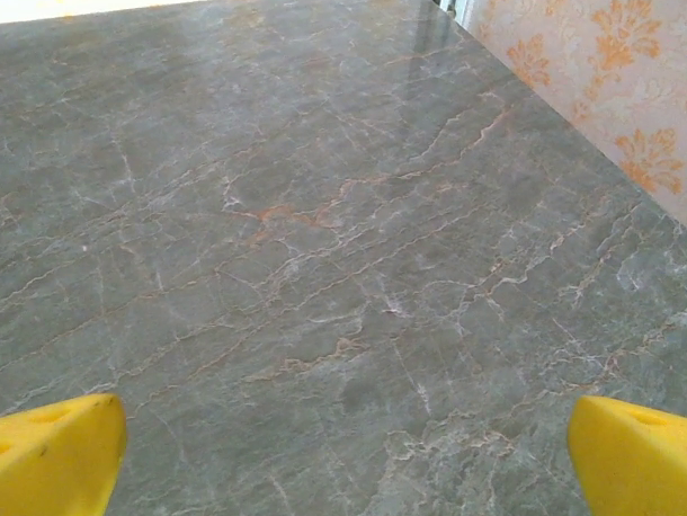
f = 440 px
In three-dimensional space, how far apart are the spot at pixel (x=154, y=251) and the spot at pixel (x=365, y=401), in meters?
About 0.122 m apart.
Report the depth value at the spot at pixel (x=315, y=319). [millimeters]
The depth is 192 mm.
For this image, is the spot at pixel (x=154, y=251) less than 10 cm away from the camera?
No
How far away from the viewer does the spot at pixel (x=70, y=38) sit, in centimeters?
Roughly 33.3 cm.
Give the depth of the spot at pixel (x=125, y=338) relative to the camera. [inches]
Close to 7.2 in.
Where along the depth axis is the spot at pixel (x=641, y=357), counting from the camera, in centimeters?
It's 18.6 cm away.
